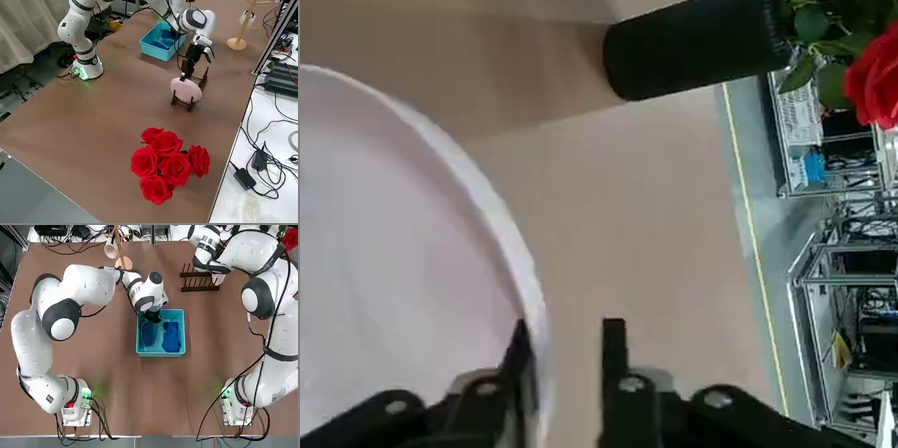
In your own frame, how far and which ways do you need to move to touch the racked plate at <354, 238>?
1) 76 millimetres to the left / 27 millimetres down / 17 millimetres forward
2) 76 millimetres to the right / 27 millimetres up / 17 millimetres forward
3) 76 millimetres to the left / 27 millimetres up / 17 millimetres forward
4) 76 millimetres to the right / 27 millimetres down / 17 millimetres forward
3
